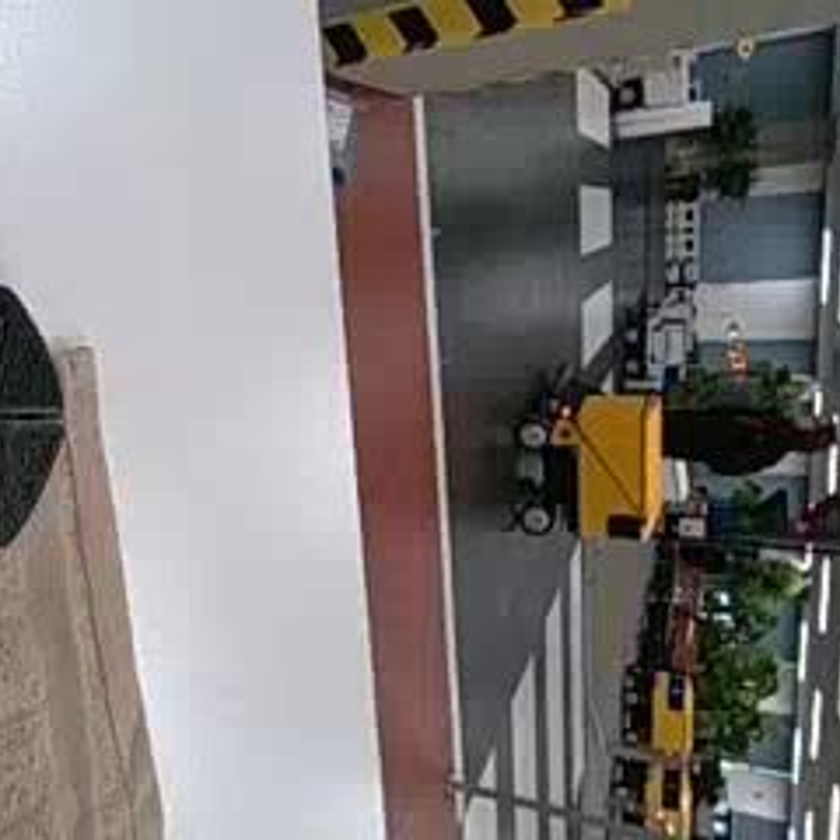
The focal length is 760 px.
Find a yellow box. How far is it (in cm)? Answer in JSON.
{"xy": [621, 467], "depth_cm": 402.6}
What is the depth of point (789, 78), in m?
11.44
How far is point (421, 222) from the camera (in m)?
2.87
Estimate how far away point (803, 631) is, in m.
11.88
